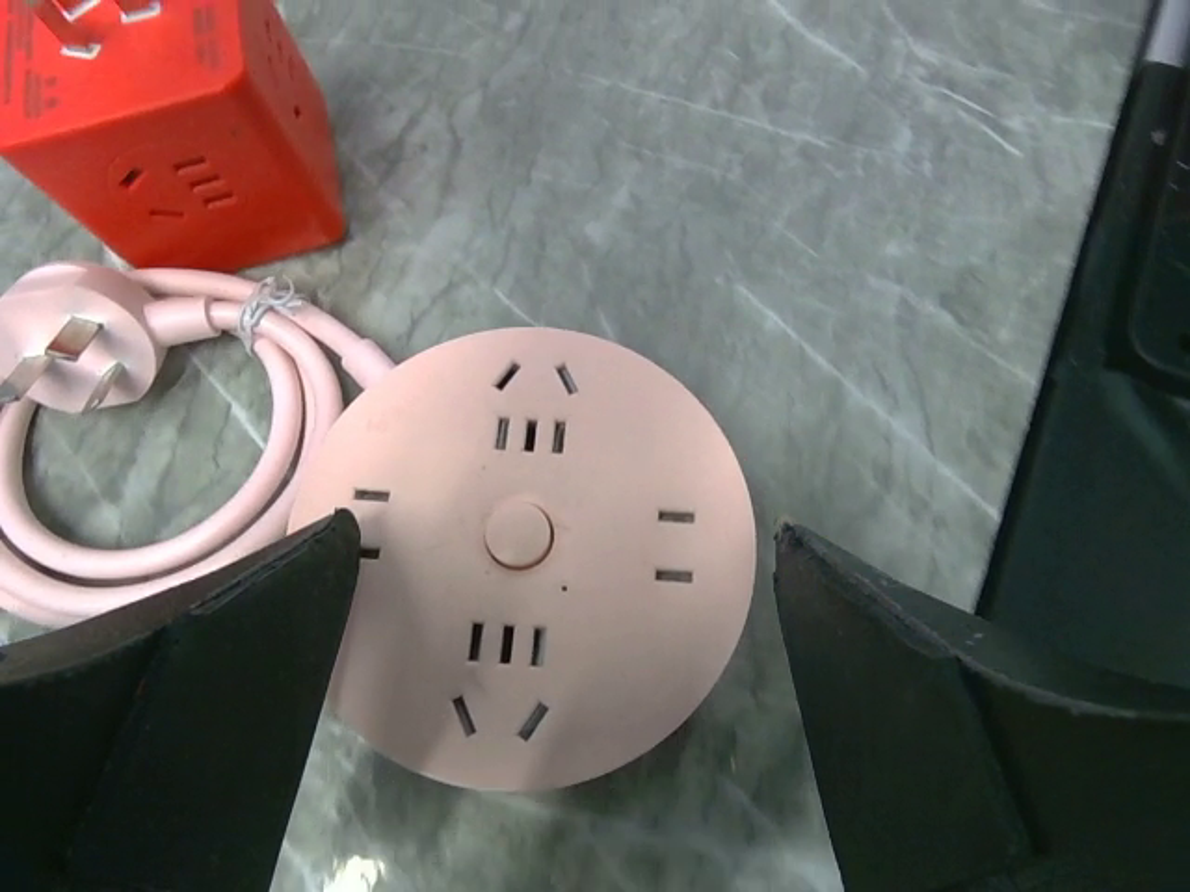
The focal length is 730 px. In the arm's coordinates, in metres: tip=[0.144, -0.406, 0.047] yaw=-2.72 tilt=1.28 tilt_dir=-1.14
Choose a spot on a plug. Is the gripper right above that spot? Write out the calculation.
Plug: at (80, 352)
Going straight down, the gripper lands at: (566, 556)
Error right in the image ≈ -0.122 m
Error up in the image ≈ 0.048 m
Image right, in the arm's axes = (cos(yaw), sin(yaw)) = (cos(-2.72), sin(-2.72)) = (-0.912, -0.409)
Image up, in the arm's axes = (-sin(yaw), cos(yaw)) = (0.409, -0.912)
Move = error right × image right + error up × image up = -0.122 × (-0.912, -0.409) + 0.048 × (0.409, -0.912) = (0.131, 0.006) m
Goal = tip + move = (0.144, -0.406) + (0.131, 0.006) = (0.275, -0.400) m
Length of the move = √(0.131² + 0.006²) = 0.131 m
Lined up (within 0.02 m)? 0.131 ≥ 0.02, so no
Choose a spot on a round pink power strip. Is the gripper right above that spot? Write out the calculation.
Round pink power strip: at (547, 497)
Going straight down, the gripper lands at: (566, 556)
Error right in the image ≈ -0.005 m
Error up in the image ≈ 0.013 m
Image right, in the arm's axes = (cos(yaw), sin(yaw)) = (cos(-2.72), sin(-2.72)) = (-0.912, -0.409)
Image up, in the arm's axes = (-sin(yaw), cos(yaw)) = (0.409, -0.912)
Move = error right × image right + error up × image up = -0.005 × (-0.912, -0.409) + 0.013 × (0.409, -0.912) = (0.010, -0.010) m
Goal = tip + move = (0.144, -0.406) + (0.010, -0.010) = (0.154, -0.416) m
Length of the move = √(0.010² + (-0.010)²) = 0.014 m
Lined up (within 0.02 m)? 0.014 < 0.02, so yes
